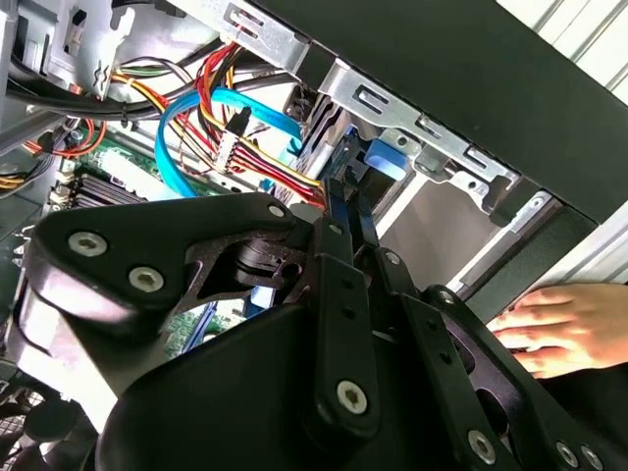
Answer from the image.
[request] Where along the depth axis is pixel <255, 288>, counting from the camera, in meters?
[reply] 0.120
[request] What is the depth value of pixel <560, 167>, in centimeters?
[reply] 13.8
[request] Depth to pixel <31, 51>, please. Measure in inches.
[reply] 8.5
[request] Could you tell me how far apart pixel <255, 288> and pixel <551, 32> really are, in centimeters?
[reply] 28.8
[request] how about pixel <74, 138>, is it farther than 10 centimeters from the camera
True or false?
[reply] True.
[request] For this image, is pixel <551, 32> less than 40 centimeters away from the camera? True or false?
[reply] True.
